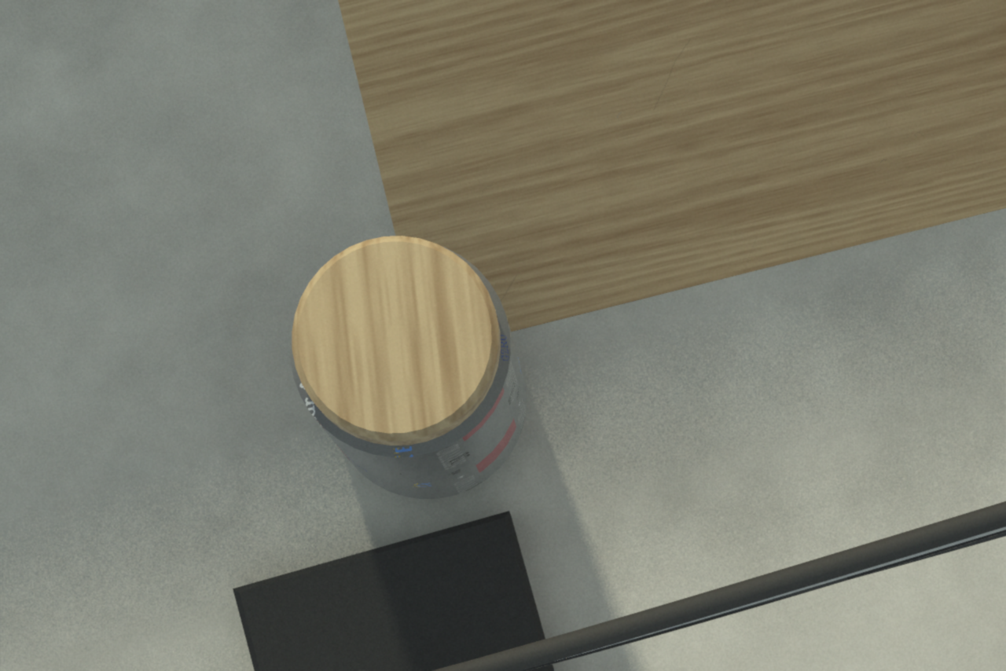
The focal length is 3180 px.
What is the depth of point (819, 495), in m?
1.05
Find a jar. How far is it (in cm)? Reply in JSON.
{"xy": [409, 366], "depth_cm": 91.4}
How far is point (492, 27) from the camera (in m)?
1.08
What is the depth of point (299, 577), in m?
1.04
